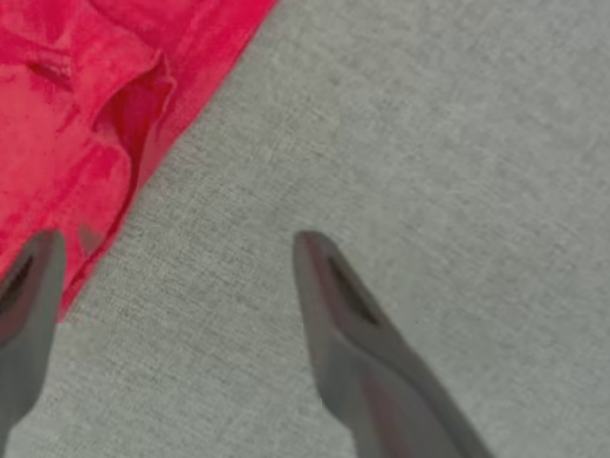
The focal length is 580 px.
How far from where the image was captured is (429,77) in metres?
0.18

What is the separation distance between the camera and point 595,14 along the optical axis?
0.631 feet

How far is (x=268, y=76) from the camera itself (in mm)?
166

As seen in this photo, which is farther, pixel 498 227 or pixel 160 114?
pixel 498 227

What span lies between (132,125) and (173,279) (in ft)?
0.16

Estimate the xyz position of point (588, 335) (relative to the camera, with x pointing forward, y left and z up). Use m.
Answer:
(0.220, -0.094, -0.036)

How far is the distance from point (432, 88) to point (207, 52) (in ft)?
0.23

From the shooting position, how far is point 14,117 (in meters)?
0.14

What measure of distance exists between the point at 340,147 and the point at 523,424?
0.401 ft

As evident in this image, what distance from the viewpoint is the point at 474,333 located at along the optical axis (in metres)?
0.21

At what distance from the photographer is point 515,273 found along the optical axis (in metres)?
0.21

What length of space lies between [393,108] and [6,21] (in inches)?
4.44

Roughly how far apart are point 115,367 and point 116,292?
2.6 cm

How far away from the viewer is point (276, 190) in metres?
0.18

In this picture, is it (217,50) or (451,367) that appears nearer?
(217,50)

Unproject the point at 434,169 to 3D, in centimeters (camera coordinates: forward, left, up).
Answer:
(18.9, -3.8, 1.8)

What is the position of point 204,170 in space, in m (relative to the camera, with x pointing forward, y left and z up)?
(0.168, 0.030, 0.017)

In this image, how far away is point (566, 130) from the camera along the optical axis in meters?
0.20

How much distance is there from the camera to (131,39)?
14.3 centimetres

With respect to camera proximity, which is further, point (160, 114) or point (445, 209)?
point (445, 209)

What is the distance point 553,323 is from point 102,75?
0.551 feet
